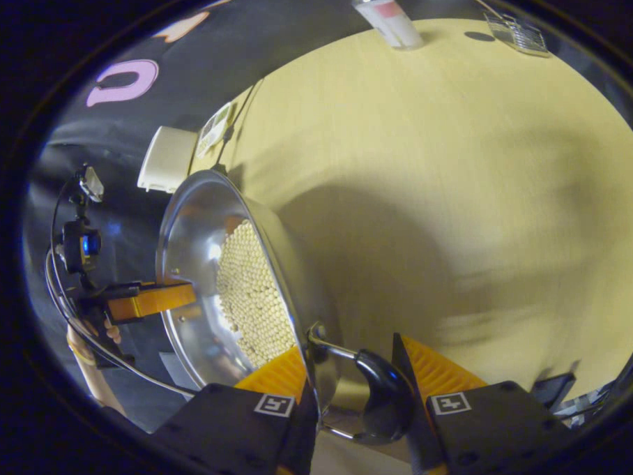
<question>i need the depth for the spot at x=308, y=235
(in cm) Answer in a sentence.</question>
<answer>The distance from the camera to the spot at x=308, y=235 comes out to 28.3 centimetres.</answer>
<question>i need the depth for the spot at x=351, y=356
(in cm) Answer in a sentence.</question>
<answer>The distance from the camera to the spot at x=351, y=356 comes out to 8.8 centimetres.</answer>
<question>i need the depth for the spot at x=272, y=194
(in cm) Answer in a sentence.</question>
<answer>The distance from the camera to the spot at x=272, y=194 comes out to 33.9 centimetres.</answer>
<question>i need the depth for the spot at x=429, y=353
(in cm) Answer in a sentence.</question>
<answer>The distance from the camera to the spot at x=429, y=353 comes out to 9.5 centimetres.</answer>
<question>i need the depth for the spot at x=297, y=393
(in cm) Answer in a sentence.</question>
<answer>The distance from the camera to the spot at x=297, y=393 comes out to 7.3 centimetres.</answer>
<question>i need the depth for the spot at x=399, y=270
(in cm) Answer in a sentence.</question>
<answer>The distance from the camera to the spot at x=399, y=270 comes out to 20.6 centimetres.</answer>
